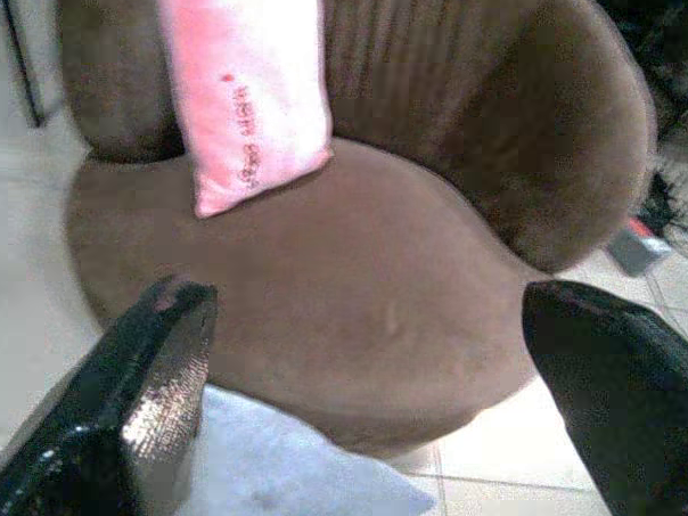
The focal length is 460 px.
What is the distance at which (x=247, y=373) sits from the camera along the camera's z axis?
0.486 m

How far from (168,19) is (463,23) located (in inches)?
17.81

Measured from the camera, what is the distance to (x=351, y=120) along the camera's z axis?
818 millimetres

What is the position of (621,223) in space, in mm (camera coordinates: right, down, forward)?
(396, -49, 663)

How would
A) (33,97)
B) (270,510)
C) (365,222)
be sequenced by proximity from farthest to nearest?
(33,97), (365,222), (270,510)

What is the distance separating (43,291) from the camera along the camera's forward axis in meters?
0.810

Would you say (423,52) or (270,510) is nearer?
(270,510)

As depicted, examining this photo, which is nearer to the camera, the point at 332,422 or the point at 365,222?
the point at 332,422

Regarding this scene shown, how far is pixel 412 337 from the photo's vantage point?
0.551 metres

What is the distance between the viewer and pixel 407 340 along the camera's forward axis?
54.7cm

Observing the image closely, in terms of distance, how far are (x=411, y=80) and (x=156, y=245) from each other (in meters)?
0.490

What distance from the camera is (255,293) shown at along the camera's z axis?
1.741 ft

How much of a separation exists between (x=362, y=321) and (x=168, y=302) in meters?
0.471

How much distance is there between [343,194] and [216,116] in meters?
0.221

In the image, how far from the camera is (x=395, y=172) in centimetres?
79.0

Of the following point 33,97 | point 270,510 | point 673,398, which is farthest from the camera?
point 33,97

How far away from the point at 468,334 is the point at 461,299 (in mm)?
52

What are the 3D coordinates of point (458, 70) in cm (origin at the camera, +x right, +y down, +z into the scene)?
(18.7, -30.6, 75.3)

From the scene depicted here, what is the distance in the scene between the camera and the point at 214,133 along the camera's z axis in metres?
0.550

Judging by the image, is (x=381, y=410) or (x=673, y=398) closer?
(x=673, y=398)

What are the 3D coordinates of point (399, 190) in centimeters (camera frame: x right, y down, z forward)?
(9.0, -10.9, 75.1)

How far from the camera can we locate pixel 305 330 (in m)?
0.518

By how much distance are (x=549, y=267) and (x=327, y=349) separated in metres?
0.423
